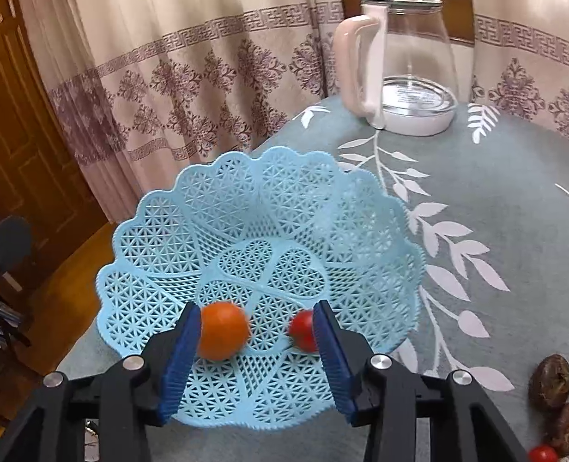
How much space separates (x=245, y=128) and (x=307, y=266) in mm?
580

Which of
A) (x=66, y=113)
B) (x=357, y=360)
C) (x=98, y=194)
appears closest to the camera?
(x=357, y=360)

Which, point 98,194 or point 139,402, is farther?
point 98,194

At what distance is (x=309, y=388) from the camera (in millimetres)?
142

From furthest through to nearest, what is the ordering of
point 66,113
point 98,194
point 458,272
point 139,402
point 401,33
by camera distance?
point 98,194
point 66,113
point 401,33
point 458,272
point 139,402

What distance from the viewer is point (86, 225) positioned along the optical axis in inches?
58.22

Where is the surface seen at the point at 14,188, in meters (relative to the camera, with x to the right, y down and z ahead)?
(-1.459, -0.244, 1.008)

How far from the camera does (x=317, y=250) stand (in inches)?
9.17

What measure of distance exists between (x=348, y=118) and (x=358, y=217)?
0.777ft

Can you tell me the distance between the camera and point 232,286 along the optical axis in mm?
216

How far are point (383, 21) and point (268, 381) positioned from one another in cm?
37.2

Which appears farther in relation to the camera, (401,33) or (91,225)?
(91,225)

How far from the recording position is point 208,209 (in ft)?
0.795

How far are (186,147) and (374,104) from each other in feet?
2.575

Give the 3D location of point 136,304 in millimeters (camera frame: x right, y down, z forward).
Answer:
(-105, 53, 179)

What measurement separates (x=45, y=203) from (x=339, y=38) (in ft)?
5.639

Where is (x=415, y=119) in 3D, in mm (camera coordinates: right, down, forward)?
(176, -146, 328)

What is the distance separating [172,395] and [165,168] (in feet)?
3.995

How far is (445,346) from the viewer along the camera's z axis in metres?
0.162

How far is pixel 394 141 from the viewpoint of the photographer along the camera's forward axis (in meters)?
0.338

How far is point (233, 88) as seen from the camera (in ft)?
2.055

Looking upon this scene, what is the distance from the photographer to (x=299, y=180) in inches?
9.52

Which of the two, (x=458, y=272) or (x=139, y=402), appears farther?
(x=458, y=272)
